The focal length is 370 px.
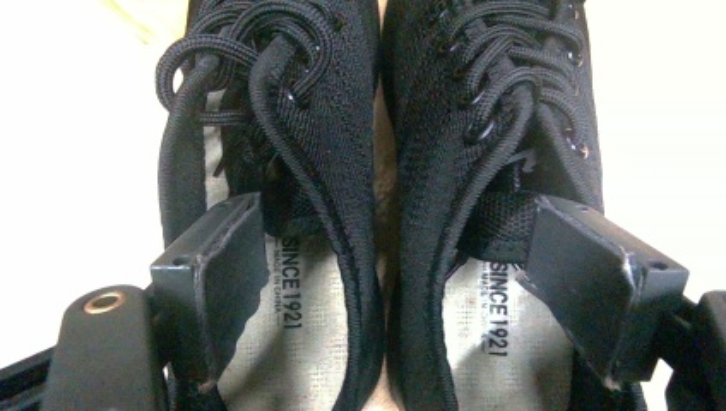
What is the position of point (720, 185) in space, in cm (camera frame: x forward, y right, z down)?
(19.3, 18.6, -1.1)

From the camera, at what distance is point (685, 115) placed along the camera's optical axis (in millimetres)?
199

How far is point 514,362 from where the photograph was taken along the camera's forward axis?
0.157 meters

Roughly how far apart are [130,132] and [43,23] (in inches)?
3.80

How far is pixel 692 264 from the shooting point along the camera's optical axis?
0.189 metres

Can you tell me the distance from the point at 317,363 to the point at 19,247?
194 mm

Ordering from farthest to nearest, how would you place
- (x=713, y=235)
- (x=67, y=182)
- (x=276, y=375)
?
1. (x=67, y=182)
2. (x=713, y=235)
3. (x=276, y=375)

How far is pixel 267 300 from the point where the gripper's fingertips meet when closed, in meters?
0.079

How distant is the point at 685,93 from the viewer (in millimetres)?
200

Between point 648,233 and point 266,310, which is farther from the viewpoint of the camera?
point 648,233

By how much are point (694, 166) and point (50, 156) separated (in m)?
0.364

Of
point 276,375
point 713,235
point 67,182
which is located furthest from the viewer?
point 67,182

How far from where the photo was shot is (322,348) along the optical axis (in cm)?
16.0

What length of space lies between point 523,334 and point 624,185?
0.104m

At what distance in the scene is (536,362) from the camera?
0.505 feet

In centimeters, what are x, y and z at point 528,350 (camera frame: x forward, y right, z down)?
(15.6, 6.9, 6.1)

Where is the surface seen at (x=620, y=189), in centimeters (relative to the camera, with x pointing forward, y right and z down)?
(19.6, 13.7, -0.9)

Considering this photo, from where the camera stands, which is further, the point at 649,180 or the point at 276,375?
the point at 649,180

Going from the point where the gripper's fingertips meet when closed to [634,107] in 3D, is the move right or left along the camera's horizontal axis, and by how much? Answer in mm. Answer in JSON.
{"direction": "right", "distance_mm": 138}

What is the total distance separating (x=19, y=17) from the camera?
234 mm

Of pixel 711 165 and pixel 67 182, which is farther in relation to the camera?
pixel 67 182

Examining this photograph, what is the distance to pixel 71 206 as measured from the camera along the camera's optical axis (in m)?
0.216

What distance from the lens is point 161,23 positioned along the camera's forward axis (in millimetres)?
220

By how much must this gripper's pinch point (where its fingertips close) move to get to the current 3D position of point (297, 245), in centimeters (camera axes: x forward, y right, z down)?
(5.2, -3.9, 1.0)

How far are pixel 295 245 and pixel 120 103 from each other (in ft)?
0.497

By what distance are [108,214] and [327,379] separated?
6.26 inches

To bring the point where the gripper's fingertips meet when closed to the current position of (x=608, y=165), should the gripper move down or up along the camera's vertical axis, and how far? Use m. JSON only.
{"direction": "up", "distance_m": 0.029}
